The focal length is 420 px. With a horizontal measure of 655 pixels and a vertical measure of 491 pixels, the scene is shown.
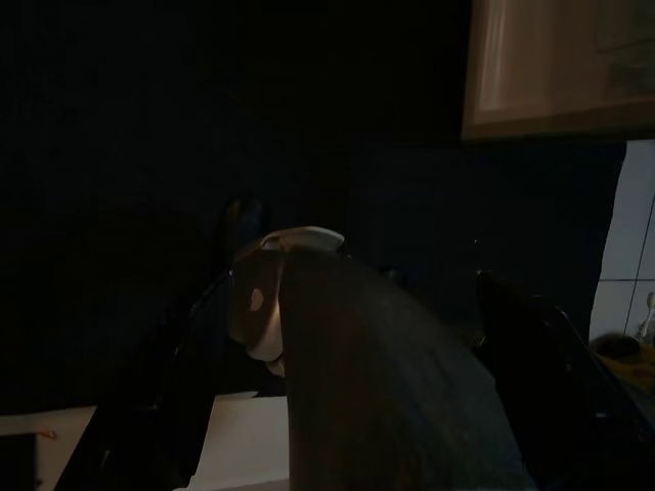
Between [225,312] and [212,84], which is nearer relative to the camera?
[225,312]

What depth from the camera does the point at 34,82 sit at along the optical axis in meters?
0.49

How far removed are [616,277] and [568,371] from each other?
2.961 ft

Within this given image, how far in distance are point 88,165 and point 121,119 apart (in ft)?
0.24

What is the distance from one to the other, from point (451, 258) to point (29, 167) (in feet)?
2.02

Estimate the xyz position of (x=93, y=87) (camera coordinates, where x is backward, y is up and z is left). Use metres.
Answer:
(-0.513, 0.196, 0.294)

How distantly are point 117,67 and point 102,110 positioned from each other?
0.188 ft

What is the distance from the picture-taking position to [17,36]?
48.2cm

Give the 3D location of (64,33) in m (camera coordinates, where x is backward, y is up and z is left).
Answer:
(-0.495, 0.253, 0.318)

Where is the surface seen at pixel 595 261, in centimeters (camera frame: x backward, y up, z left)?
(-78.8, -3.2, -50.4)

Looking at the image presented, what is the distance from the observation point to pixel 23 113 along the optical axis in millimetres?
497

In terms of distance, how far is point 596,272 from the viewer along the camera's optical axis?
2.602ft

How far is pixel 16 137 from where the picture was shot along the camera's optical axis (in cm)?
50.0

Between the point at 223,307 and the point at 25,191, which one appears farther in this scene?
the point at 25,191

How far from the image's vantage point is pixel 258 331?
255 mm

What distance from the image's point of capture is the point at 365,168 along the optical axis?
622mm

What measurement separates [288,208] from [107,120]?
256 millimetres

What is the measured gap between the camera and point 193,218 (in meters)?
0.57

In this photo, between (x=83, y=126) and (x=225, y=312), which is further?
(x=83, y=126)

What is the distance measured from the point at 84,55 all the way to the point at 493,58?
20.09 inches

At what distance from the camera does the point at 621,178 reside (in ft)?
2.56
